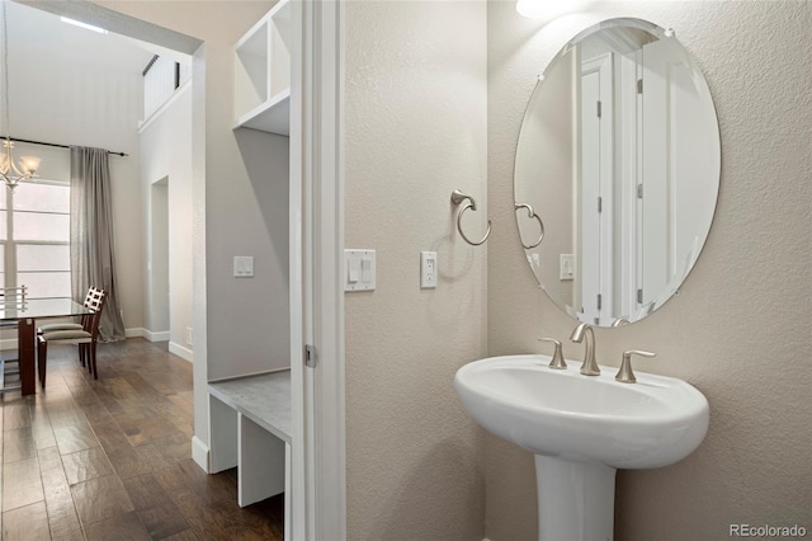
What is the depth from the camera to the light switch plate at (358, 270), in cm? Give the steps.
Edges: (360, 249), (360, 291)
Real size across the view ~ 12.1 cm
Size in pixels = 291 - 249 = 42 px
Focal length ~ 450 px
Distance from the camera = focal length * real size / size in pixels = 450 * 12.1 / 42 = 129.6 cm
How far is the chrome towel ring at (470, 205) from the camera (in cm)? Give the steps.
Edges: (450, 194), (486, 242)
Real size across the view ~ 20.7 cm
Size in pixels = sqrt((486 - 450)**2 + (242 - 194)**2) = 60 px
Distance from the camera = focal length * real size / size in pixels = 450 * 20.7 / 60 = 155.2 cm
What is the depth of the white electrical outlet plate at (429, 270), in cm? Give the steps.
Edges: (429, 251), (429, 289)
Real size across the view ~ 12.5 cm
Size in pixels = 289 - 251 = 38 px
Distance from the camera = focal length * real size / size in pixels = 450 * 12.5 / 38 = 148.0 cm
